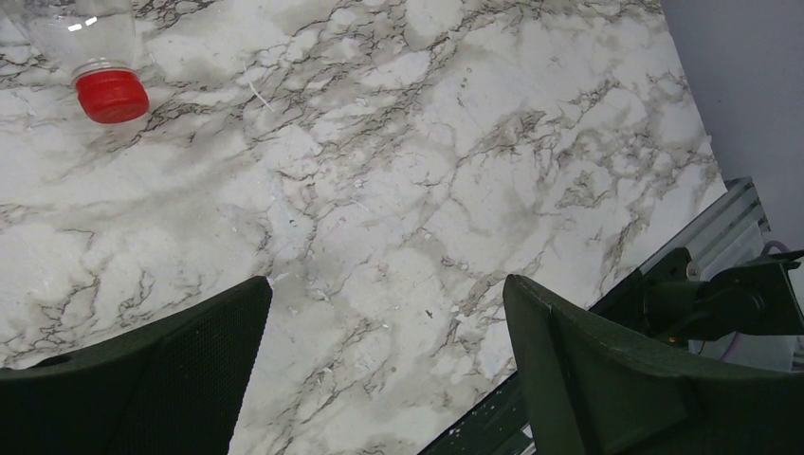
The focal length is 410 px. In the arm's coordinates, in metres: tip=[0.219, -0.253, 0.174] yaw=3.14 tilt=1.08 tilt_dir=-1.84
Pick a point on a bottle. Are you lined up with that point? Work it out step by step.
Bottle: at (79, 30)
Spot straight below the gripper: (293, 287)
Offset right in the image ≈ -0.137 m
Offset up in the image ≈ 0.157 m
Image right, in the arm's axes = (cos(yaw), sin(yaw)) = (cos(3.14), sin(3.14)) = (-1.000, 0.002)
Image up, in the arm's axes = (-sin(yaw), cos(yaw)) = (-0.002, -1.000)
Move = offset right · image right + offset up · image up = -0.137 · (-1.000, 0.002) + 0.157 · (-0.002, -1.000) = (0.137, -0.157) m
Goal = tip + move = (0.219, -0.253) + (0.137, -0.157) = (0.356, -0.410) m
Length of the move = √(0.137² + (-0.157)²) = 0.208 m
Lined up (within 0.02 m)? 0.208 ≥ 0.02, so no
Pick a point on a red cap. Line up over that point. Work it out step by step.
Red cap: at (113, 97)
Spot straight below the gripper: (293, 287)
Offset right in the image ≈ -0.109 m
Offset up in the image ≈ 0.100 m
Image right, in the arm's axes = (cos(yaw), sin(yaw)) = (cos(3.14), sin(3.14)) = (-1.000, 0.002)
Image up, in the arm's axes = (-sin(yaw), cos(yaw)) = (-0.002, -1.000)
Move = offset right · image right + offset up · image up = -0.109 · (-1.000, 0.002) + 0.100 · (-0.002, -1.000) = (0.109, -0.100) m
Goal = tip + move = (0.219, -0.253) + (0.109, -0.100) = (0.328, -0.353) m
Length of the move = √(0.109² + (-0.100)²) = 0.148 m
Lined up before moving (within 0.02 m)? 0.148 ≥ 0.02, so no
